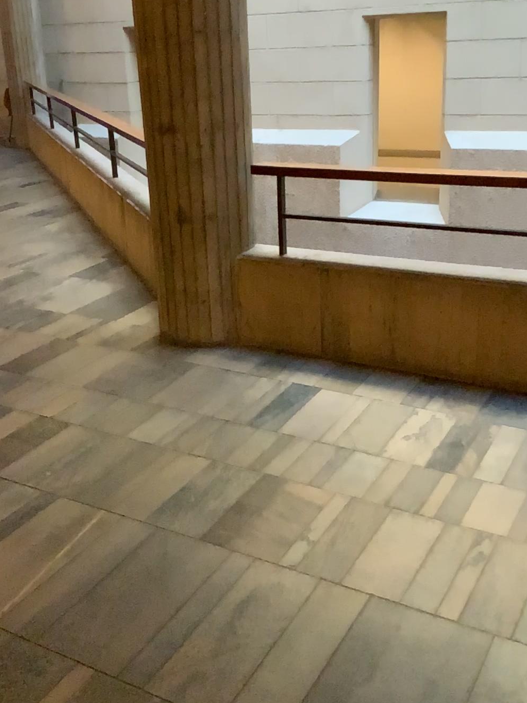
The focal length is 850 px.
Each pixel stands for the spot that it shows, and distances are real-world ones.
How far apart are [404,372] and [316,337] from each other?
455 mm

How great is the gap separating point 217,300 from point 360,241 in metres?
0.78

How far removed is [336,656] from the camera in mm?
2273

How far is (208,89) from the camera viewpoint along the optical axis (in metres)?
3.90

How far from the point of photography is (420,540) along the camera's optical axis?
273 centimetres

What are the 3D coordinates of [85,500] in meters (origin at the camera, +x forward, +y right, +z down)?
(3.01, -0.63, 0.52)

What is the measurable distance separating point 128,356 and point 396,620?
7.26ft

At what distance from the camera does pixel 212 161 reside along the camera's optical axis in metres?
4.02

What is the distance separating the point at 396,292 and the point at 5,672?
234 cm

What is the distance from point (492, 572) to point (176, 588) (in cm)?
93

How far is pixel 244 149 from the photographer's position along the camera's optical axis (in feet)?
13.5

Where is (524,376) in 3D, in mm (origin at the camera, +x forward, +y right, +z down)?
(3694, 1115, 105)

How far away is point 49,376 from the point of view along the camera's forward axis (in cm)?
401

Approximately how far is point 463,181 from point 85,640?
7.69 feet

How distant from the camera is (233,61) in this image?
3.94m

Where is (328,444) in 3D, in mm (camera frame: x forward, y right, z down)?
(3344, 252, 360)

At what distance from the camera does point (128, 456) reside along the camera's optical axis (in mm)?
3304

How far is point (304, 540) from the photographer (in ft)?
9.04

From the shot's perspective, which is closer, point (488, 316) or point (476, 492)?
point (476, 492)
